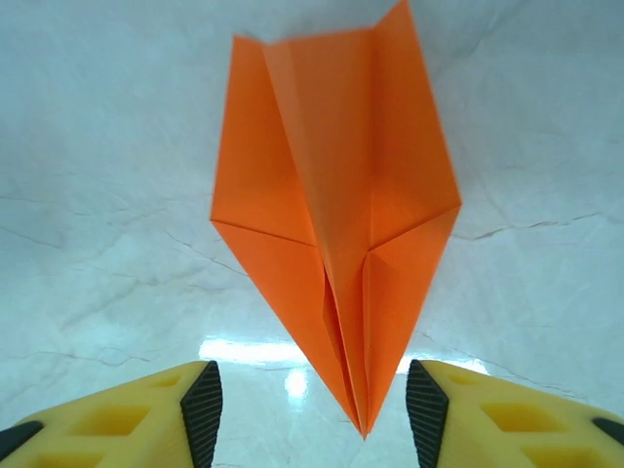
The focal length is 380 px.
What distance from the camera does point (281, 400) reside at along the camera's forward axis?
209 mm

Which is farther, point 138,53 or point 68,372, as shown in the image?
point 68,372

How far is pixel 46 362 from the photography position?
0.780 feet

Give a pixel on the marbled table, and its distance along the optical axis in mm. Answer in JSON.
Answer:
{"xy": [97, 146], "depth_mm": 209}

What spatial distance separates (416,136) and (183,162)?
117mm

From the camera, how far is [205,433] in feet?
0.270

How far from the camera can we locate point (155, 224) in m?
0.209

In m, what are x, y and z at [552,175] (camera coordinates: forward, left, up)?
(0.167, -0.108, 0.027)

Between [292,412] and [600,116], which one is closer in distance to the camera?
[600,116]

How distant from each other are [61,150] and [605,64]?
26.8cm

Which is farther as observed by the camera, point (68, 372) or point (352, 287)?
point (68, 372)

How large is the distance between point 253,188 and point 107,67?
10.4cm

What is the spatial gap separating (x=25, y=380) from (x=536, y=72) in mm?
333

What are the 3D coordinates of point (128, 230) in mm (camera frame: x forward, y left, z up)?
(212, 100, 3)

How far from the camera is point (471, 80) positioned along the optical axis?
0.168m

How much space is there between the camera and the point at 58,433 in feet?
0.198

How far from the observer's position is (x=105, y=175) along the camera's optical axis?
0.210 metres

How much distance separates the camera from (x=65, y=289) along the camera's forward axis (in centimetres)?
22.7

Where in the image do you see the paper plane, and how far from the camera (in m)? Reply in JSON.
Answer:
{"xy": [336, 224], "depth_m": 0.157}
